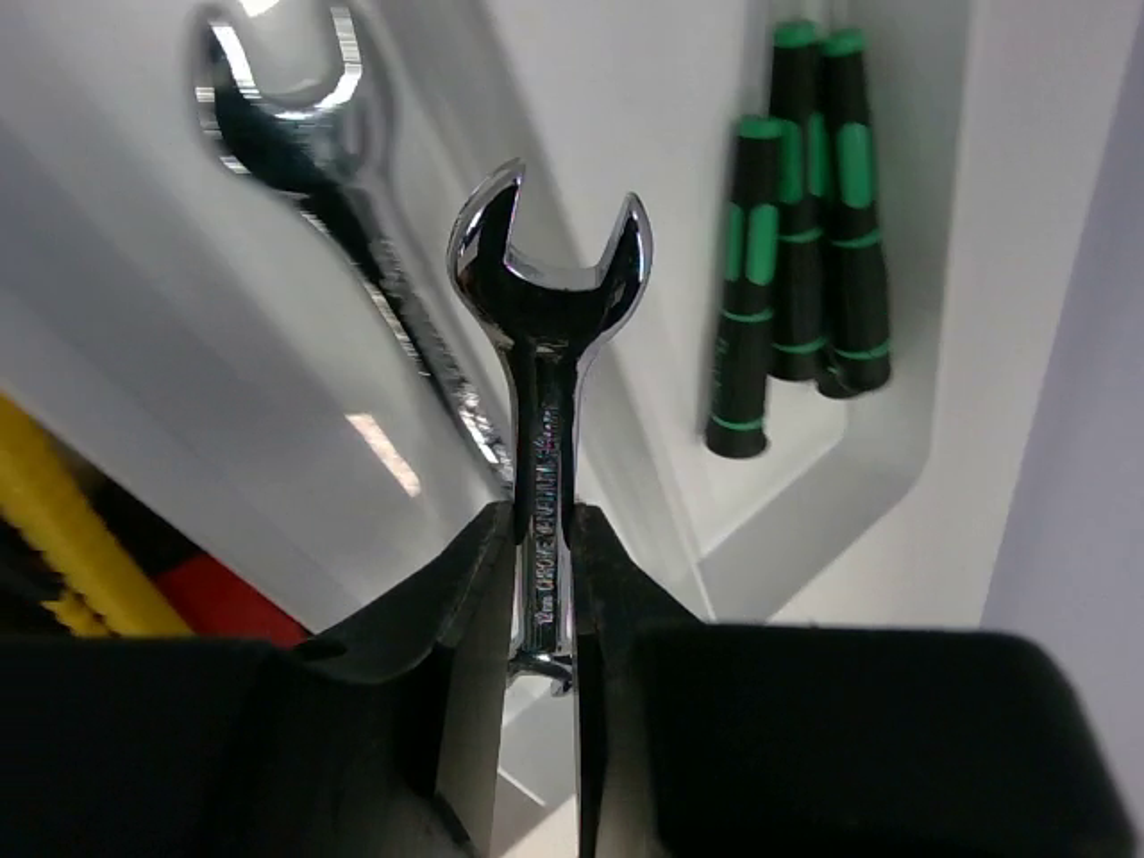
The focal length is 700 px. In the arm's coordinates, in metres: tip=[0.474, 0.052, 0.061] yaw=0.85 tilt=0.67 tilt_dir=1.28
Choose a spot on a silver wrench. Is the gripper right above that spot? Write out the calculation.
Silver wrench: at (319, 152)
Going straight down, the gripper lands at: (465, 445)
Gap right in the picture ≈ -0.022 m
Gap up in the picture ≈ 0.071 m
Picture right, in the arm's axes = (cos(yaw), sin(yaw)) = (cos(0.85), sin(0.85)) = (0.660, 0.751)
Picture up, in the arm's axes = (-sin(yaw), cos(yaw)) = (-0.751, 0.660)
Move = gap right × picture right + gap up × picture up = -0.022 × (0.660, 0.751) + 0.071 × (-0.751, 0.660) = (-0.068, 0.030) m
New position = tip + move = (0.474, 0.052) + (-0.068, 0.030) = (0.406, 0.082) m
Distance to move = √((-0.068)² + 0.030²) = 0.074 m
Lined up (within 0.02 m)? 0.074 ≥ 0.02, so no
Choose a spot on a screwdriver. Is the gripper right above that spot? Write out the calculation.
Screwdriver: at (737, 419)
Going straight down, the gripper lands at: (465, 445)
Gap right in the picture ≈ 0.082 m
Gap up in the picture ≈ -0.016 m, ignoring height (the point only appears above the landing spot because of the viewpoint)
Picture right, in the arm's axes = (cos(yaw), sin(yaw)) = (cos(0.85), sin(0.85)) = (0.660, 0.751)
Picture up, in the arm's axes = (-sin(yaw), cos(yaw)) = (-0.751, 0.660)
Move = gap right × picture right + gap up × picture up = 0.082 × (0.660, 0.751) + (-0.016) × (-0.751, 0.660) = (0.066, 0.051) m
New position = tip + move = (0.474, 0.052) + (0.066, 0.051) = (0.540, 0.103) m
Distance to move = √(0.066² + 0.051²) = 0.083 m
Lined up (within 0.02 m)? 0.083 ≥ 0.02, so no
